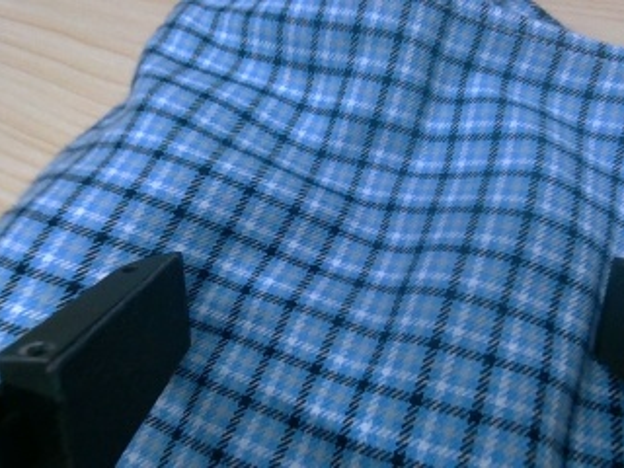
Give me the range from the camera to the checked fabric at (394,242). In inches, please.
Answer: 3.9in.
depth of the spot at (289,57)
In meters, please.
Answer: 0.115m.
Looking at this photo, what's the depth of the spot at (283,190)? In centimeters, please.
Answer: 10.4cm.
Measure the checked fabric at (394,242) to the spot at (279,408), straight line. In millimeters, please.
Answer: 44mm.
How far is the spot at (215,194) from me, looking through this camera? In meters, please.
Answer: 0.099m.
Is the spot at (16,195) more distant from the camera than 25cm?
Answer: No.
